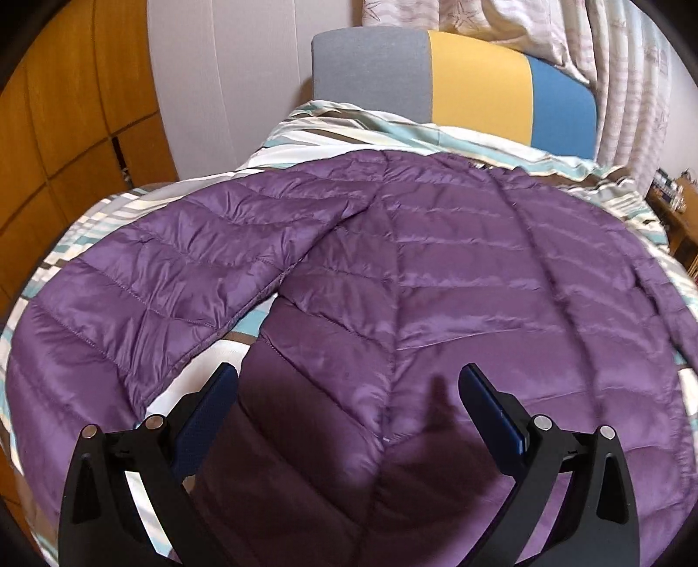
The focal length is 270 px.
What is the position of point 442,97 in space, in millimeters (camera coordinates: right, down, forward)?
(298, -620, 658)

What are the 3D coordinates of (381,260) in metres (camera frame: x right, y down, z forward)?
(0.024, -0.024, 0.202)

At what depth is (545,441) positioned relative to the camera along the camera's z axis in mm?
53

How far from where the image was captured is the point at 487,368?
0.14m

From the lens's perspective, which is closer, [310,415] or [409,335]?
[310,415]

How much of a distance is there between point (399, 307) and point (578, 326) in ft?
0.51

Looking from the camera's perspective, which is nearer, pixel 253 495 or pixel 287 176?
pixel 253 495

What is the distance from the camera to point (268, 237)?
8.26 inches

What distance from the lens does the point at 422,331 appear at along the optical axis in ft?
0.52

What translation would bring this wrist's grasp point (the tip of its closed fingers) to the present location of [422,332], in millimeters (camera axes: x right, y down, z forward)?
(44, -10, 26)

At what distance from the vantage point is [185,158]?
3.980 feet

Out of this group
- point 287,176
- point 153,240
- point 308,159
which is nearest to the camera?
point 153,240

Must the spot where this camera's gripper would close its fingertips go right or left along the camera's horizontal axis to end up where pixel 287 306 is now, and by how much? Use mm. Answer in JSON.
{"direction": "left", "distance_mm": 42}

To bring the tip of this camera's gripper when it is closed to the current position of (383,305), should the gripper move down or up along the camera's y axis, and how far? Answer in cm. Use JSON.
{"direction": "up", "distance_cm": 2.6}

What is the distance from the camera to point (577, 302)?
0.18 metres

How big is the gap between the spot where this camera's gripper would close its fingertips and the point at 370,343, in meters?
0.03

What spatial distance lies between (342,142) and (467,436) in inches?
23.03

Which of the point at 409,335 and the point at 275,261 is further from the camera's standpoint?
the point at 275,261

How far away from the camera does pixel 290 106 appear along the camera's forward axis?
0.99 meters

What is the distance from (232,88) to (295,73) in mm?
325

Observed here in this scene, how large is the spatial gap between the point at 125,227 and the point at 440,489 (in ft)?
0.97

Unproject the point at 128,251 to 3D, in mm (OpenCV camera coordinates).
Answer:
(-183, -33, 166)

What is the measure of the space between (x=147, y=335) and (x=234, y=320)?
73mm

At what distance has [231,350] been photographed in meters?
0.18

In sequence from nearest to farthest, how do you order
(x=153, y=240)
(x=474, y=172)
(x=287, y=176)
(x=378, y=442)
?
1. (x=378, y=442)
2. (x=153, y=240)
3. (x=287, y=176)
4. (x=474, y=172)

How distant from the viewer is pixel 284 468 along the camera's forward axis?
0.338 ft

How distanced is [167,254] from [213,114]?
1.31m
